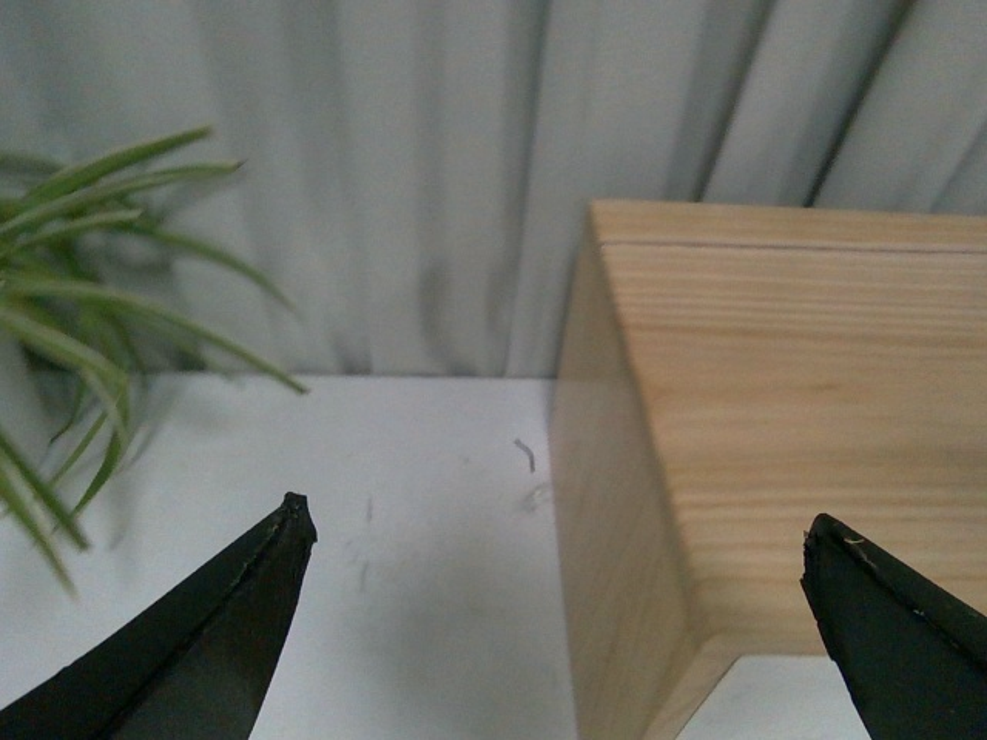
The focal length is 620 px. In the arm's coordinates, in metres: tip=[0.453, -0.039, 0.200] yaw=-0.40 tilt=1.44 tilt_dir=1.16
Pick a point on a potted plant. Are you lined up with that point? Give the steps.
Potted plant: pixel (80, 327)
Spot straight below the gripper: (506, 716)
Error right in the picture ≈ -0.273 m
Error up in the picture ≈ 0.276 m
Picture right, in the arm's axes = (cos(yaw), sin(yaw)) = (cos(-0.40), sin(-0.40)) = (0.921, -0.389)
Picture up, in the arm's axes = (-sin(yaw), cos(yaw)) = (0.389, 0.921)
Move = error right × picture right + error up × picture up = -0.273 × (0.921, -0.389) + 0.276 × (0.389, 0.921) = (-0.144, 0.360) m
Goal = tip + move = (0.453, -0.039) + (-0.144, 0.360) = (0.309, 0.321) m
Distance to move = √((-0.144)² + 0.360²) = 0.388 m
Lined up (within 0.02 m)? 0.388 ≥ 0.02, so no
